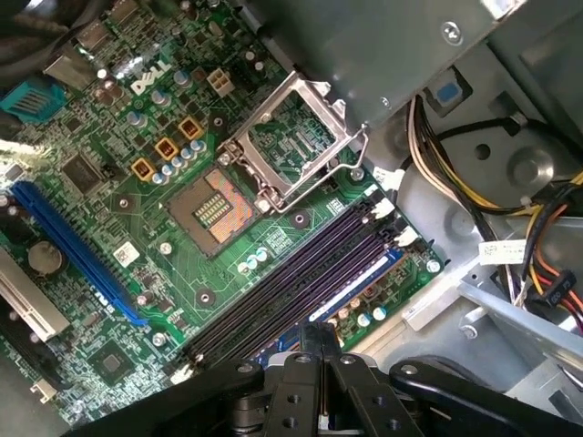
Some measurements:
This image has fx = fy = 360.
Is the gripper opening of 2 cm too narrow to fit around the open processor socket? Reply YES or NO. YES
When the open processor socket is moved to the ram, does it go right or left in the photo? Right
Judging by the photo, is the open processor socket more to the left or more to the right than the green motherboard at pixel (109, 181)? Right
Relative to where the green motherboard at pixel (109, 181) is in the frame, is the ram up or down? Down
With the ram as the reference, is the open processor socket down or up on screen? Up
